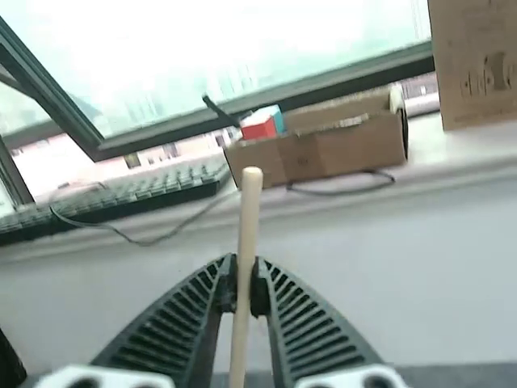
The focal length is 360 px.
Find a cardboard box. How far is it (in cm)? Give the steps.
Location: (347, 135)
Edges: (226, 157), (406, 123)
Size in pixels = √((406 − 226)² + (157 − 123)²) = 183 px
Actual size ≈ 17.6 cm
Depth = focal length × actual size ÷ size in pixels = 360 × 17.6 ÷ 183 = 34.6 cm
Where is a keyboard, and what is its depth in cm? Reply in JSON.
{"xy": [191, 181], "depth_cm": 41.9}
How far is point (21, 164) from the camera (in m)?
0.718
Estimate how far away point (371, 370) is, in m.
0.076
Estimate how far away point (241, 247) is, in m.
0.128
